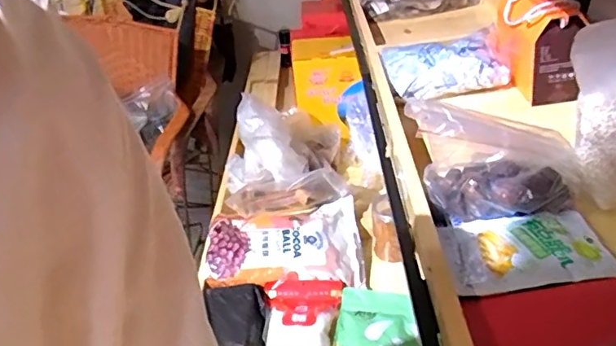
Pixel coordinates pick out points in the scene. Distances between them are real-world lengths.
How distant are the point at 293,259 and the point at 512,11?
0.593m

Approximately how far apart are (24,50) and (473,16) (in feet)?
4.093

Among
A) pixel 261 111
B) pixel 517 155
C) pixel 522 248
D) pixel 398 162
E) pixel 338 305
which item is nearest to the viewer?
pixel 522 248

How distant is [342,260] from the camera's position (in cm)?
106.7

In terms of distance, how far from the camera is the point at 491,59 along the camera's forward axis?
848mm

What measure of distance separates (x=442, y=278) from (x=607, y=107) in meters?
0.238

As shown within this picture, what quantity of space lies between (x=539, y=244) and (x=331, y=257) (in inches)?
23.27

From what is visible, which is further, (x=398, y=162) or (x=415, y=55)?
(x=415, y=55)

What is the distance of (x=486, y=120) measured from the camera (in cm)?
54.8

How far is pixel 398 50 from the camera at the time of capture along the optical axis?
0.902 metres

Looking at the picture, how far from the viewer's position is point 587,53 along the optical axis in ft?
1.598

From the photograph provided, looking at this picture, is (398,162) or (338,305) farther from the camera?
(338,305)

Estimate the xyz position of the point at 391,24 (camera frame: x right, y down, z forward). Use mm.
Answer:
(197, -350, 1249)

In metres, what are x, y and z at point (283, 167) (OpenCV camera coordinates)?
(-0.052, -0.013, 1.218)

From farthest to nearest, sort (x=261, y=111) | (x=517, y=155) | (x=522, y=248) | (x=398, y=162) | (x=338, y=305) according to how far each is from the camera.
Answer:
(x=261, y=111) → (x=338, y=305) → (x=398, y=162) → (x=517, y=155) → (x=522, y=248)

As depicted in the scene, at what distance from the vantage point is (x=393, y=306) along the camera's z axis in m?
0.980

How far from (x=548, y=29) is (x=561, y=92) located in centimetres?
9.4

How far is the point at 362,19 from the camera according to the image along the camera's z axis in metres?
1.155

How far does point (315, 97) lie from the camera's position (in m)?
1.470

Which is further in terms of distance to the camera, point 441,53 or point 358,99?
point 358,99

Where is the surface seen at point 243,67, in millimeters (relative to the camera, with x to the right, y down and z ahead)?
(-255, -421, 2184)

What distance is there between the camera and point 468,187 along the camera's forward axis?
54.8 cm
